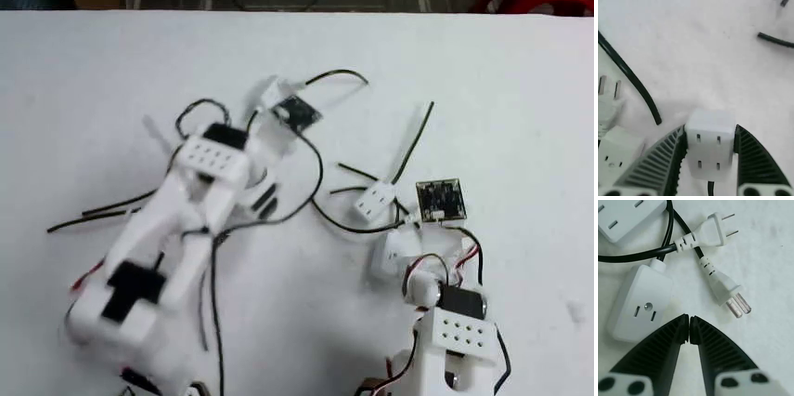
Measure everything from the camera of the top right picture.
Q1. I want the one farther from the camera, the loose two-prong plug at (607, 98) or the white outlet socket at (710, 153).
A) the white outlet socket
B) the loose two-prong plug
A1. B)

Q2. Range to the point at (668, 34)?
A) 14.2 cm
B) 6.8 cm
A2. A)

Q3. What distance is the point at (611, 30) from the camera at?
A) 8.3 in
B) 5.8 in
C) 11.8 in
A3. B)

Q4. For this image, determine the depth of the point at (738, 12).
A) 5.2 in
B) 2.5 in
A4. A)

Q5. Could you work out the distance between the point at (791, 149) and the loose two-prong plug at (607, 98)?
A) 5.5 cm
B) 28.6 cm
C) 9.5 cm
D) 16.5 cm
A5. D)

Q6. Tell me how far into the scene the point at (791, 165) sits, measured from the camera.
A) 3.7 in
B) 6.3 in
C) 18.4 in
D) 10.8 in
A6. B)

